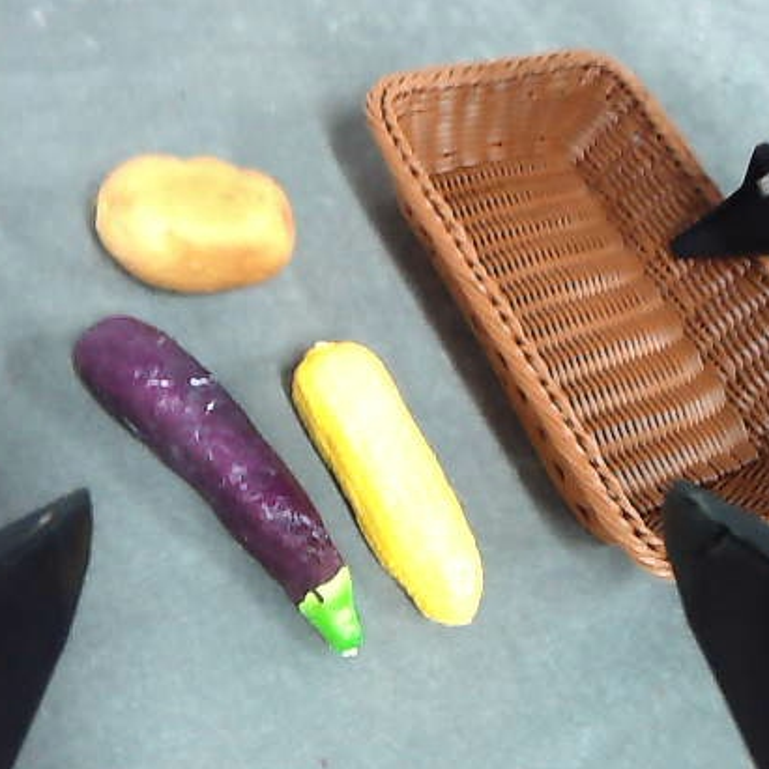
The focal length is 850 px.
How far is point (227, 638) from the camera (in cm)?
33.7
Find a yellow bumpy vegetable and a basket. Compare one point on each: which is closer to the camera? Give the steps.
Yellow bumpy vegetable: pixel (356, 416), depth ≈ 36.5 cm
Basket: pixel (652, 369), depth ≈ 47.4 cm
Depths: 36.5 < 47.4
Closer to the camera: yellow bumpy vegetable
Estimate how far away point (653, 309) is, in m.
0.501
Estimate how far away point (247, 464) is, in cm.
33.8
